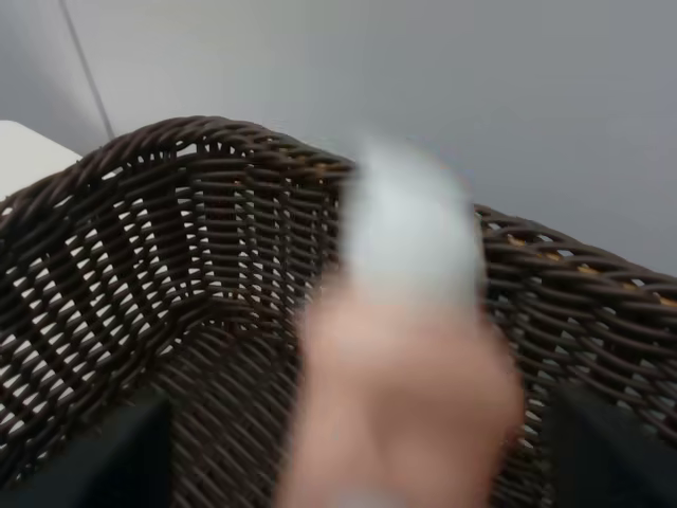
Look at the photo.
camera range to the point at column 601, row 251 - 216 millimetres
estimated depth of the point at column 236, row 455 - 284 millimetres
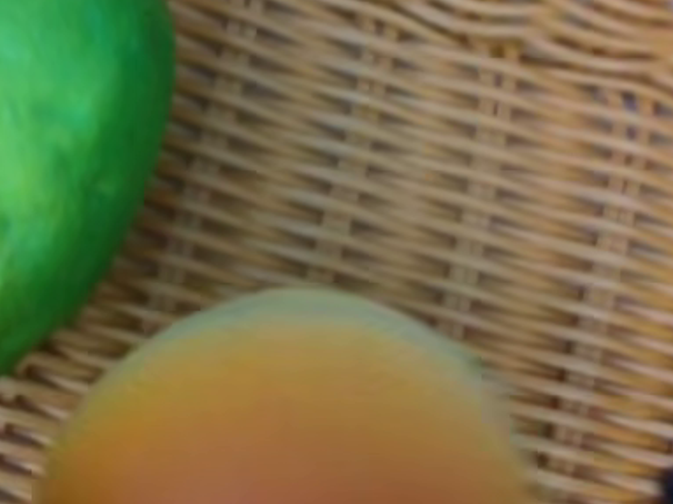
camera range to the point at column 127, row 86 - 136 millimetres
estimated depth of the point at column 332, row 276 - 199 millimetres
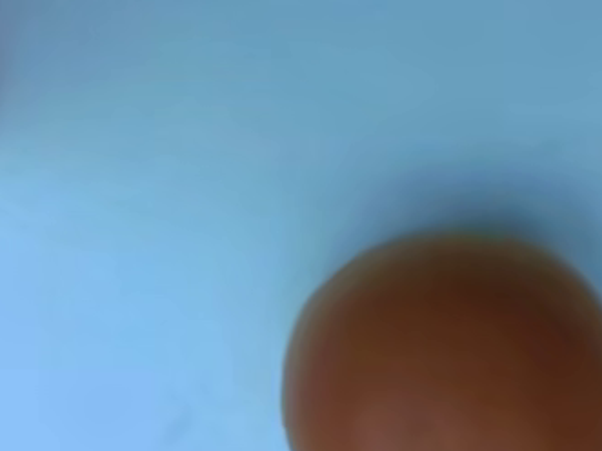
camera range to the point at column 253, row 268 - 237 millimetres
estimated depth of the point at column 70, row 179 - 238 millimetres
